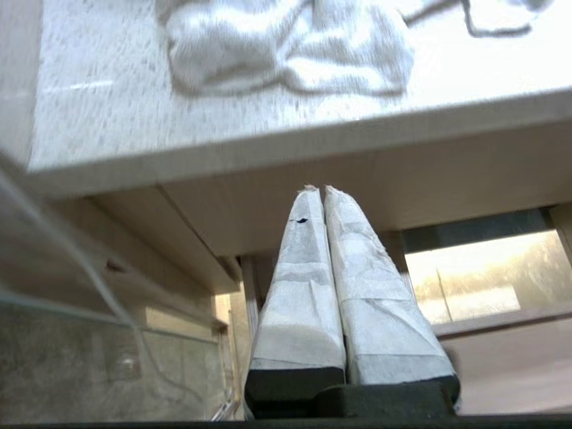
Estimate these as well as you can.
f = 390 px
distance camera to the point at (115, 410) (cm) = 90.4
distance camera to the point at (528, 71) (cm) = 24.2
the point at (517, 300) depth from viewpoint (cm) = 100.5
depth to the point at (31, 185) (cm) = 23.5
the point at (162, 111) depth value (cm) = 23.3
